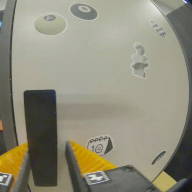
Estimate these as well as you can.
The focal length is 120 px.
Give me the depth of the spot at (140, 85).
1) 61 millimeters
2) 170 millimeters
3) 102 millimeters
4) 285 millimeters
2
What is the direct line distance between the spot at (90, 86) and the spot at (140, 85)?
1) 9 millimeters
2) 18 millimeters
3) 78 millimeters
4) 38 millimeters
3
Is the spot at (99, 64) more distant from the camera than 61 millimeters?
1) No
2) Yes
2
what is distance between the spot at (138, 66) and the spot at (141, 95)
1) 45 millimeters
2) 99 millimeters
1
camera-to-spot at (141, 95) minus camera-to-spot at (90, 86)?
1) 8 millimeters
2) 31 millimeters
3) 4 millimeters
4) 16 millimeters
2
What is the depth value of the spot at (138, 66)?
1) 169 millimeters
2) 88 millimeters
1
